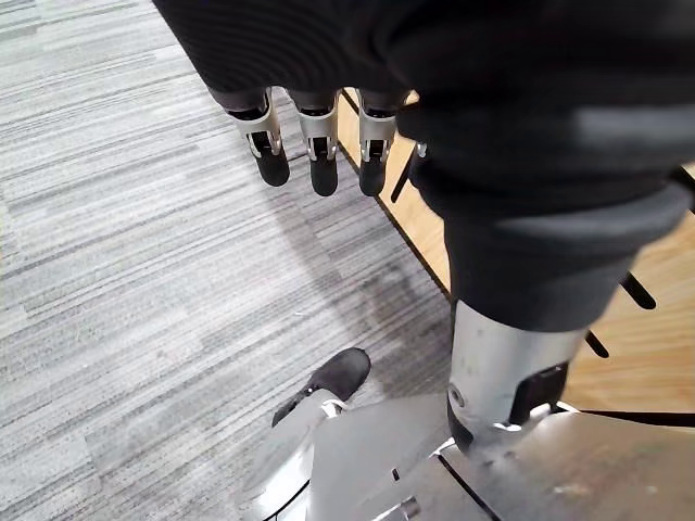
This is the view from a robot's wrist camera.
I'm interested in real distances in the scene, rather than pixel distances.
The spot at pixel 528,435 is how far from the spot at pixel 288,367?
55.2 cm

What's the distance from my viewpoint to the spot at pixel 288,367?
62.1 cm

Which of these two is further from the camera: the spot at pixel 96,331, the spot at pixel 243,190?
the spot at pixel 243,190

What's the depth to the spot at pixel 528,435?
11.8 cm

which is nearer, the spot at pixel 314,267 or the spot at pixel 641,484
the spot at pixel 641,484

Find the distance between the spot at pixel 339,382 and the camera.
54.0 cm

